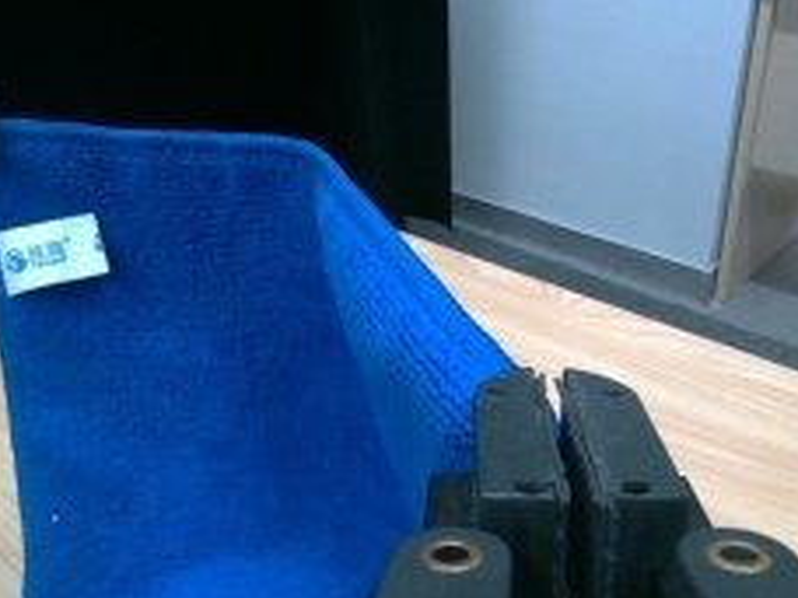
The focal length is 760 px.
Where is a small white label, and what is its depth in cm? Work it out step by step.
Position in the image: (54, 253)
Endpoints: (0, 265), (99, 242)
Size in the image = √((99 − 0)² + (265 − 242)²) = 102 px
Actual size ≈ 3.3 cm
Depth = focal length × actual size ÷ size in the image = 760 × 3.3 ÷ 102 = 24.6 cm
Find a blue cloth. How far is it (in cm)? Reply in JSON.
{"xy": [243, 375], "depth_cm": 26.9}
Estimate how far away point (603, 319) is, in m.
0.574
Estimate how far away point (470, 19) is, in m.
1.701
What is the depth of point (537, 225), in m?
1.892
